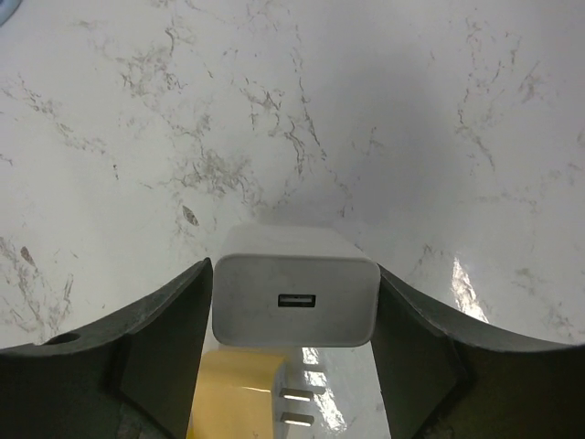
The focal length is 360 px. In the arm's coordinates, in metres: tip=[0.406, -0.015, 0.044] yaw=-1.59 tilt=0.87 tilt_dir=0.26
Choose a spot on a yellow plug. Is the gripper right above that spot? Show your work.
Yellow plug: pixel (242, 392)
Going straight down, the gripper lands at: (286, 270)
Gap right in the picture ≈ -0.022 m
Gap up in the picture ≈ -0.057 m
Picture right, in the arm's axes = (cos(yaw), sin(yaw)) = (cos(-1.59), sin(-1.59)) = (-0.019, -1.000)
Picture up, in the arm's axes = (-sin(yaw), cos(yaw)) = (1.000, -0.019)
Move = gap right · picture right + gap up · picture up = -0.022 · (-0.019, -1.000) + (-0.057) · (1.000, -0.019) = (-0.057, 0.023) m
Target = tip + move = (0.406, -0.015) + (-0.057, 0.023) = (0.349, 0.008) m
Distance to move = √((-0.057)² + 0.023²) = 0.061 m
Lined up (within 0.02 m)? 0.061 ≥ 0.02, so no
